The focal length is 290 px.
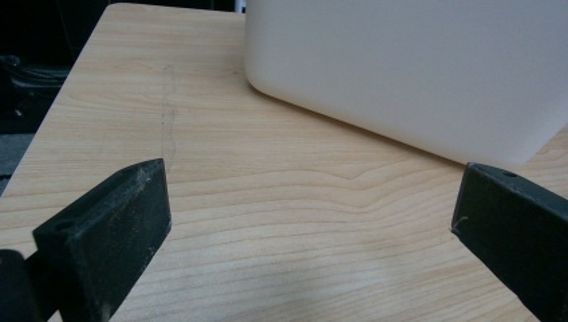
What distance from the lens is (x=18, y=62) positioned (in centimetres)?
117.1

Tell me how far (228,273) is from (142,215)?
0.238ft

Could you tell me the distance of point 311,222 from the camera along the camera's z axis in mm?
166

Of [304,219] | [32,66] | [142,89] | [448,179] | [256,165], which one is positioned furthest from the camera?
[32,66]

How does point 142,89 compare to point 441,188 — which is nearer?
point 441,188

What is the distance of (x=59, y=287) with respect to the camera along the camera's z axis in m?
0.055

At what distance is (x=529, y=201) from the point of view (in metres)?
0.066

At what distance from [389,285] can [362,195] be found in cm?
6.0

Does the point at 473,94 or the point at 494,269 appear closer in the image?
the point at 494,269

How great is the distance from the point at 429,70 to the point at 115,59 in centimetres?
27.3

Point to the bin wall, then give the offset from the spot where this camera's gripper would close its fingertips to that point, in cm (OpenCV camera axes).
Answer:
(414,74), offset (7.5, -6.3, 7.5)

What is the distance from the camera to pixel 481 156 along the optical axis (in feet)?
0.667

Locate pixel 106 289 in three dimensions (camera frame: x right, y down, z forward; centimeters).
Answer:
(-3.7, 2.7, 6.1)

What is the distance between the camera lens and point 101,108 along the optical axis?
0.218 meters

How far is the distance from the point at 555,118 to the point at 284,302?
190 mm

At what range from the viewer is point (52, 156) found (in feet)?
0.572

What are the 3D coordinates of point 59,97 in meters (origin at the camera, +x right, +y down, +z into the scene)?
(-0.170, -0.049, 0.220)

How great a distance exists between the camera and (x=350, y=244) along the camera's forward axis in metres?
0.159
